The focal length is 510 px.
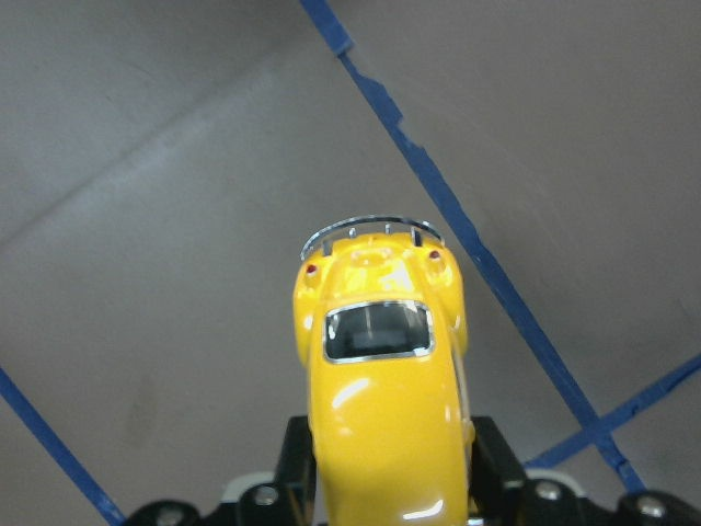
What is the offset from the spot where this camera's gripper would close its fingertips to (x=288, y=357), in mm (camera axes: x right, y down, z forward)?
(-45, -9, 101)

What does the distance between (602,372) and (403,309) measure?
18.2cm

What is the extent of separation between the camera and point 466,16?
0.236m

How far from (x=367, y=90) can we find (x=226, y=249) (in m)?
0.103

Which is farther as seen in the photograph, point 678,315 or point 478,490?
point 678,315

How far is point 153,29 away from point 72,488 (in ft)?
0.788

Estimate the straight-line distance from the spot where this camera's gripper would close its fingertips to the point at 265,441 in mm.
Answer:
128

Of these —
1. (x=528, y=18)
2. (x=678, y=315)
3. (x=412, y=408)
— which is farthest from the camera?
(x=678, y=315)

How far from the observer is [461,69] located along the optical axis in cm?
24.0

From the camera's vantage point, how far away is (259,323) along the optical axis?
0.849ft

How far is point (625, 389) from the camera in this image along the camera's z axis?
26.4cm

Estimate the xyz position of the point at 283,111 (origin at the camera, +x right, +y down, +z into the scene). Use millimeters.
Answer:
(-33, -72, 243)

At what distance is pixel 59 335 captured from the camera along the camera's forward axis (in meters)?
0.260

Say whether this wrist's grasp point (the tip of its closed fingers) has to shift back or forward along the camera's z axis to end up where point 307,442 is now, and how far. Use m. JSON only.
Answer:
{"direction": "back", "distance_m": 0.021}

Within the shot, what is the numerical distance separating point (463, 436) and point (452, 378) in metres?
0.015

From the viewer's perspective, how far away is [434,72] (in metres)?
0.240

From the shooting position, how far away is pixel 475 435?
143 millimetres

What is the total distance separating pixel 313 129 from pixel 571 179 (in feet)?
0.416

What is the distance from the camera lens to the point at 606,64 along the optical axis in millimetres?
239

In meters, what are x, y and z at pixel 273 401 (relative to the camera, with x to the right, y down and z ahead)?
(-0.041, 0.072, 0.265)

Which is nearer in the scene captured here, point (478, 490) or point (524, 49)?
point (478, 490)

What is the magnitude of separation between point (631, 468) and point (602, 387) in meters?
0.049

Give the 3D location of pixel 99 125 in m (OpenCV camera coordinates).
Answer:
(-0.121, -0.066, 0.244)

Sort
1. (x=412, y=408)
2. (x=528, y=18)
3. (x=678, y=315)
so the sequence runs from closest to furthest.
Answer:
(x=412, y=408), (x=528, y=18), (x=678, y=315)

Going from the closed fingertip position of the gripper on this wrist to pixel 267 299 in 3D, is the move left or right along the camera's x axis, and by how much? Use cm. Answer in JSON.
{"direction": "left", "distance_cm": 5.5}

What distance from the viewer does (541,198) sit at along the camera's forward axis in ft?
0.816

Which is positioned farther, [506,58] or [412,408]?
[506,58]
